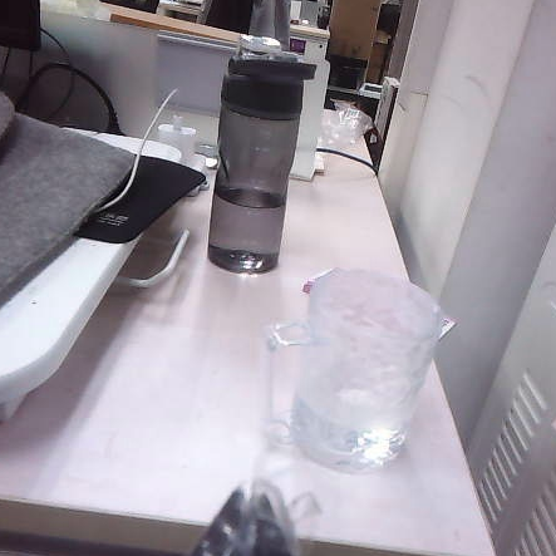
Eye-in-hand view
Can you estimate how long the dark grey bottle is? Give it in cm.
That's around 19.6 cm.

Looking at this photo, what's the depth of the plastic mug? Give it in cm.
31.2 cm or so.

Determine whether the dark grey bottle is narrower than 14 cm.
yes

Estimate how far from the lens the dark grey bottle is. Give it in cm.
Looks like 48.0 cm.

